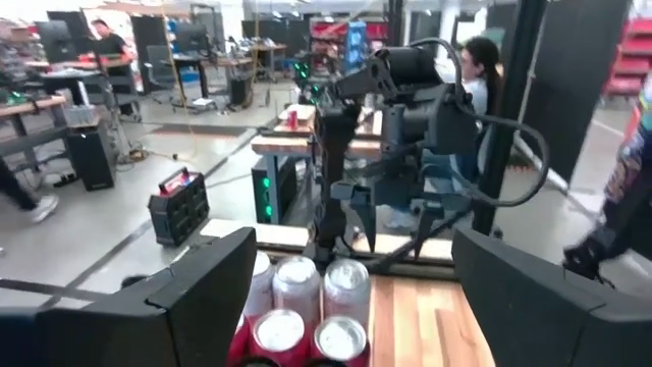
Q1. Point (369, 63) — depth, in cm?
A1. 42.7 cm

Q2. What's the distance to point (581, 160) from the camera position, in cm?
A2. 326.9 cm

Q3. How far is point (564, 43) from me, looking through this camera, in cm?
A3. 328.9 cm

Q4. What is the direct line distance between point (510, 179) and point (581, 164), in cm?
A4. 66.9 cm

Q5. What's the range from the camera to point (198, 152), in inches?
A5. 165.2 in

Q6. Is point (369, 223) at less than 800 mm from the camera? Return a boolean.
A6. true

